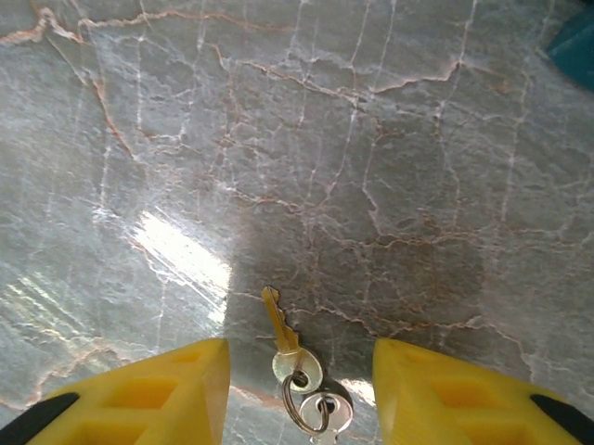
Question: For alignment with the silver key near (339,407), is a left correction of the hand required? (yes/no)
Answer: No.

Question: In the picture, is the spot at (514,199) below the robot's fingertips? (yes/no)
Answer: No.

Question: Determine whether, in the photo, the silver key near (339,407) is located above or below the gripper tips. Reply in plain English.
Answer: The silver key near (339,407) appears below the gripper tips in the photo.

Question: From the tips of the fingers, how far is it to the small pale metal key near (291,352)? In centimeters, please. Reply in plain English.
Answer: The small pale metal key near (291,352) sits 0.4 cm from the gripper's fingertips.

